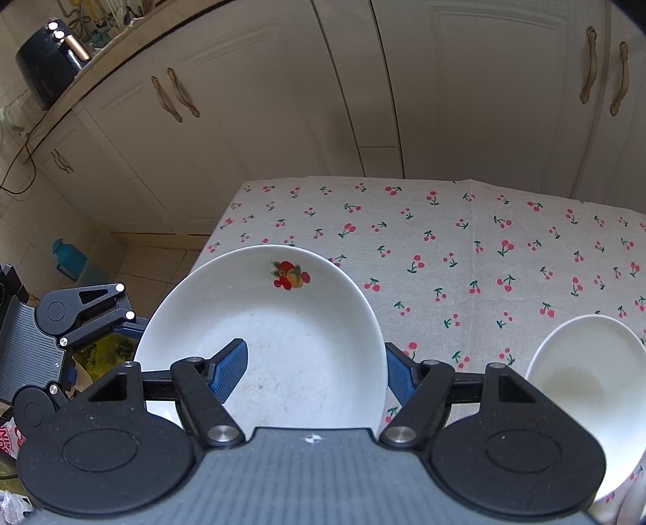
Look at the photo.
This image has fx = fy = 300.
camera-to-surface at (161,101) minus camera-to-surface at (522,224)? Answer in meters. That's about 0.330 m.
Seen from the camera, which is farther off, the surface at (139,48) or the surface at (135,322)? The surface at (139,48) is further.
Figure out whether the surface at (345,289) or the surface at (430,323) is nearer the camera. It looks like the surface at (345,289) is nearer.
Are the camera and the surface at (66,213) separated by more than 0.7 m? Yes
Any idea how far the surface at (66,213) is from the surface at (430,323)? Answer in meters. Roughly 1.783 m.
